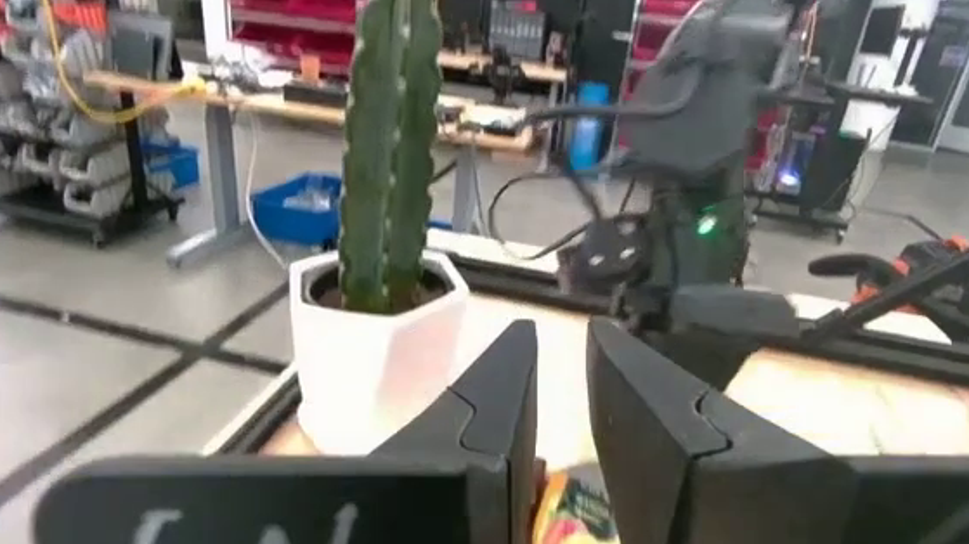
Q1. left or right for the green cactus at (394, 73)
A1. Left

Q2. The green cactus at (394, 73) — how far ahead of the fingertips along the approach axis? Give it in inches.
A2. Roughly 10.6 in

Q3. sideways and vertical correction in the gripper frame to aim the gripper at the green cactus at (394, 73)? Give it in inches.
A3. 3.3 in to the left, then 1.6 in up

